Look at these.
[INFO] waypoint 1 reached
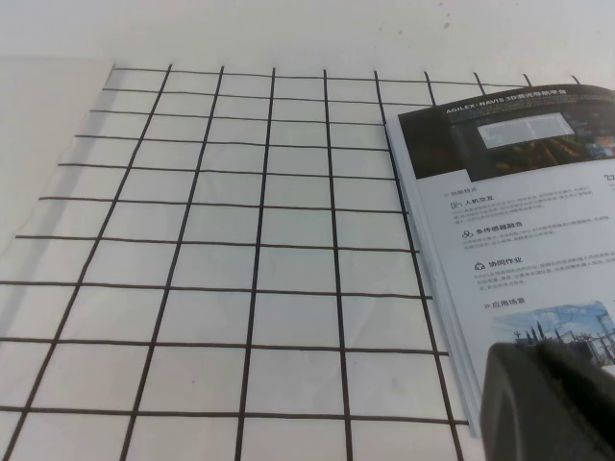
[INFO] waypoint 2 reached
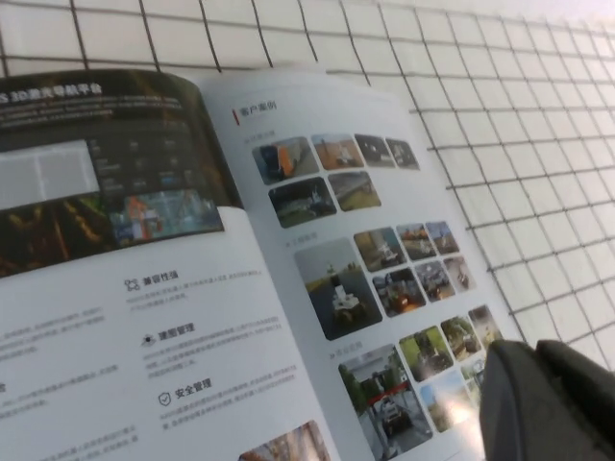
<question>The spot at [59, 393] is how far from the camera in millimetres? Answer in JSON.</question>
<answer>{"result_mm": 274}</answer>
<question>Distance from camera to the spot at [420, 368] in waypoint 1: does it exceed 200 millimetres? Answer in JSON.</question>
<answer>{"result": true}</answer>
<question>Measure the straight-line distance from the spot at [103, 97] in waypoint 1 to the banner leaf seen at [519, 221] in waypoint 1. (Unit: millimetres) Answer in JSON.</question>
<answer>{"result_mm": 341}</answer>
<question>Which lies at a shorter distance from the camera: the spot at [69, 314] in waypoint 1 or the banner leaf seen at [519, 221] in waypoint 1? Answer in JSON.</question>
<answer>{"result": "spot at [69, 314] in waypoint 1"}</answer>
